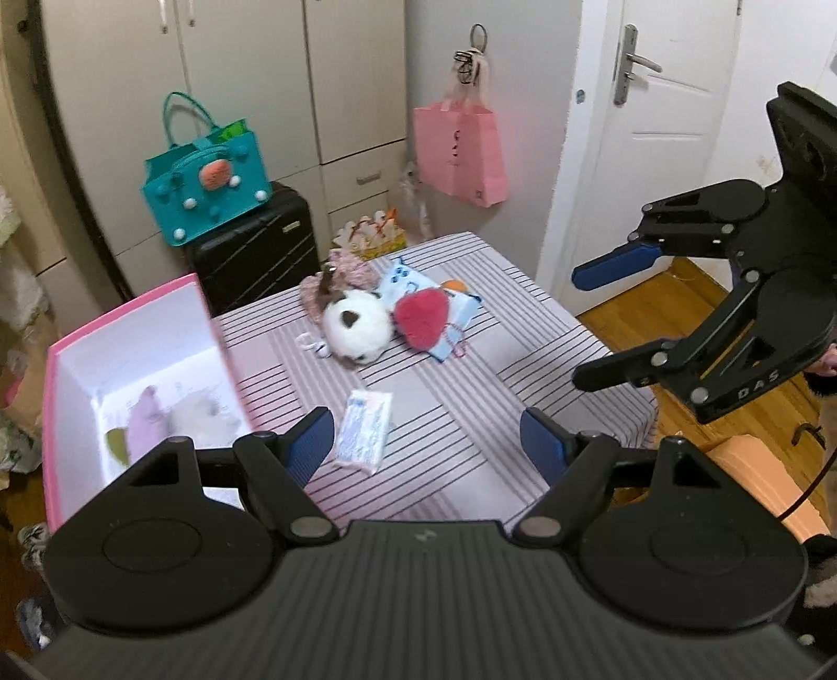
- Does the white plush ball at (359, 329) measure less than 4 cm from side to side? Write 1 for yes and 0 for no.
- 0
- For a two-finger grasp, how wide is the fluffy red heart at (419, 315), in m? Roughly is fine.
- 0.06 m
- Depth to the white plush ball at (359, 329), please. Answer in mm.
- 388 mm
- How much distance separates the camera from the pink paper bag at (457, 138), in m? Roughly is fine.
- 1.00 m
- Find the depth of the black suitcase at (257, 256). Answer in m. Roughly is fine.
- 0.93 m
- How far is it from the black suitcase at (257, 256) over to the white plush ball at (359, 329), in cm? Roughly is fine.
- 68 cm
